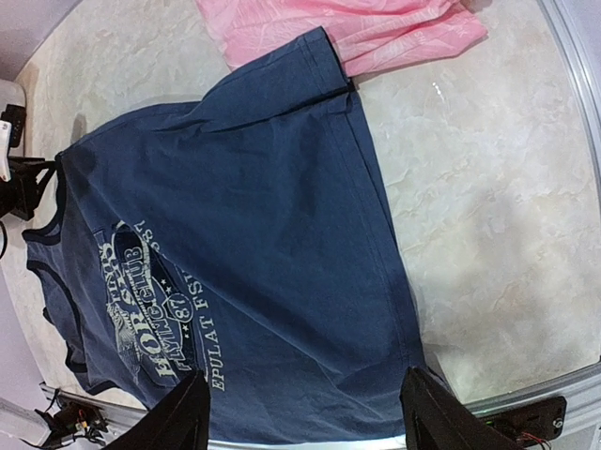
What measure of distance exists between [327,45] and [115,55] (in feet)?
1.006

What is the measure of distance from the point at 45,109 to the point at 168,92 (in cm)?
31.0

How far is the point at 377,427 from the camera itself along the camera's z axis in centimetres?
31.4

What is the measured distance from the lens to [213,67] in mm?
308

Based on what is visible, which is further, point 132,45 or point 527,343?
point 132,45

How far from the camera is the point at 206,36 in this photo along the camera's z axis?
30.6cm

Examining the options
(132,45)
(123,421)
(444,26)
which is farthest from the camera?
(123,421)

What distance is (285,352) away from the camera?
1.086 feet

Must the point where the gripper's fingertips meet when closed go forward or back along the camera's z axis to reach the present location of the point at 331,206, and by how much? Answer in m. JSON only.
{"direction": "forward", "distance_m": 0.199}

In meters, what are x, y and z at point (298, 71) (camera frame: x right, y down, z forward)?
(-0.003, -0.134, 0.260)

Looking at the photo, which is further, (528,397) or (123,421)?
(123,421)

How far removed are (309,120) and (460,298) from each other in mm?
220

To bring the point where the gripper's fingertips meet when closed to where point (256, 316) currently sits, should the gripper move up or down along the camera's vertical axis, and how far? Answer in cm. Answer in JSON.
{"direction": "down", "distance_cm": 4.5}

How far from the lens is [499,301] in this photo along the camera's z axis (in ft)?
0.859

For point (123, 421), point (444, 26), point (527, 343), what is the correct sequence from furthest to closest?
point (123, 421) > point (527, 343) > point (444, 26)

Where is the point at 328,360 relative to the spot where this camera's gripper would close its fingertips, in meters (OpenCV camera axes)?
(0.026, 0.089, 0.218)

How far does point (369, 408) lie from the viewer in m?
0.311

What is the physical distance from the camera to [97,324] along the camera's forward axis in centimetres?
43.0

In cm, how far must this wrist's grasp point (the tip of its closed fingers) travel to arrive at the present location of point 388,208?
21.2

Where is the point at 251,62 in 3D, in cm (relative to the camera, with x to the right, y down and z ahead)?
(-4.7, -14.9, 26.8)

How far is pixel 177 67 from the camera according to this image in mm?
321

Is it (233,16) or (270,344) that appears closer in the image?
(233,16)

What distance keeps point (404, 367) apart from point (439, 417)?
25.4 centimetres

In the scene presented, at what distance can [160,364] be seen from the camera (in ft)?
1.314

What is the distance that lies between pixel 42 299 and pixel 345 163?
2.109 feet

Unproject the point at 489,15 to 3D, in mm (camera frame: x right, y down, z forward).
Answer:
(177, -197, 221)

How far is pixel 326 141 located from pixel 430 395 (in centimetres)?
24.4
